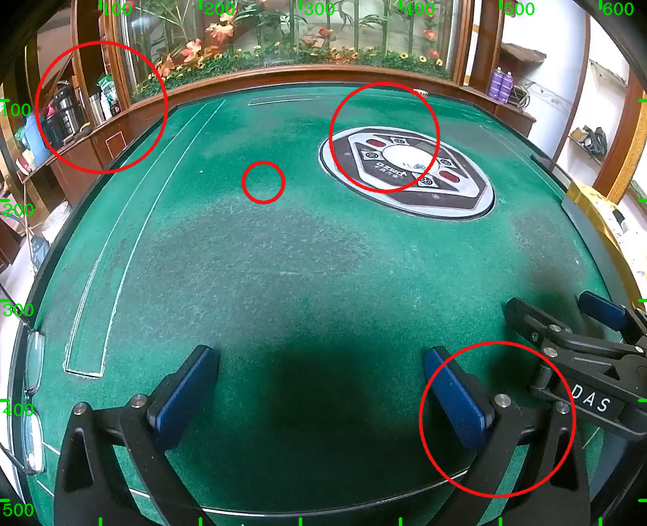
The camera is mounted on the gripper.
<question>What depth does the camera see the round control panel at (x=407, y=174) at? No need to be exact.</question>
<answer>Maybe 212 mm.</answer>
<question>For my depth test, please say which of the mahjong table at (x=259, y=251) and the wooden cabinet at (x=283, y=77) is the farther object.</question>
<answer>Looks like the wooden cabinet.</answer>
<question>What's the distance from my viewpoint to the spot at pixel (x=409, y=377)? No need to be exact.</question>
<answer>Depth: 107 mm.</answer>
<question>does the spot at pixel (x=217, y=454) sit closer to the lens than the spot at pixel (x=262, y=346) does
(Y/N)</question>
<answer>Y</answer>
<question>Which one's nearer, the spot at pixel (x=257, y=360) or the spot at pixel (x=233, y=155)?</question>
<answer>the spot at pixel (x=257, y=360)</answer>
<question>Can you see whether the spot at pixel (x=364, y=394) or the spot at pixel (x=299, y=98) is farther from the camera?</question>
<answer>The spot at pixel (x=299, y=98), by depth.</answer>
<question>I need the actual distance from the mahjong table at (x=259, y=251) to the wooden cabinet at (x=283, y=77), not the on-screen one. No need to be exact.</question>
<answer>The distance is about 1139 mm.</answer>
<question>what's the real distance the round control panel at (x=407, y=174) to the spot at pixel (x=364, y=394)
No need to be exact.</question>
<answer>Looks like 194 mm.</answer>
